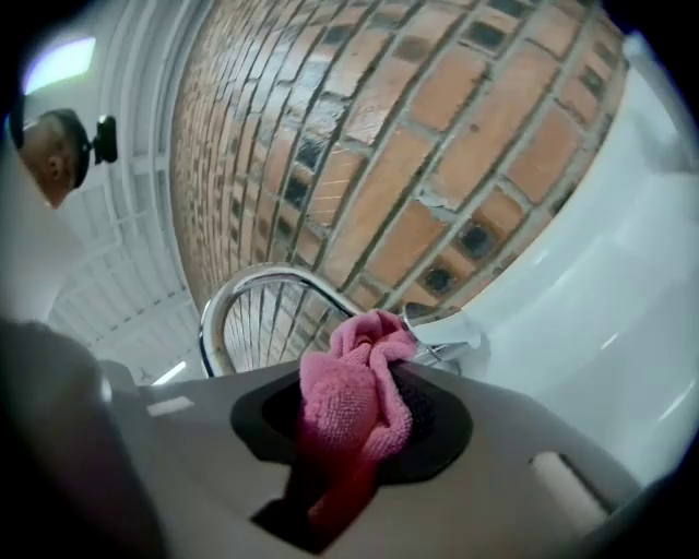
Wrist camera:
[request] Distance, the spot at pixel (473, 365) to the curved spout located at (262, 272)? Round it. Write 'none' for anything that's not in the picture.
[reply] 0.24 meters
